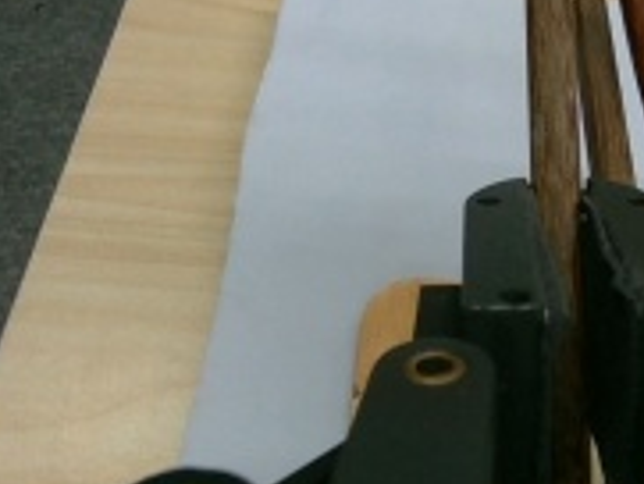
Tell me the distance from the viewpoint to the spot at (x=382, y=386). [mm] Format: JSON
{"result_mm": 70}
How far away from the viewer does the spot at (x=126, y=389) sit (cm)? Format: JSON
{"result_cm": 20.9}
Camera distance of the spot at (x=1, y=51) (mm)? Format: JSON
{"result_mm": 1088}
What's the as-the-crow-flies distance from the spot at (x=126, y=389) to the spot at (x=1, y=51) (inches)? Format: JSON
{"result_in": 39.0}
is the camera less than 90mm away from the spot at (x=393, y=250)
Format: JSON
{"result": false}
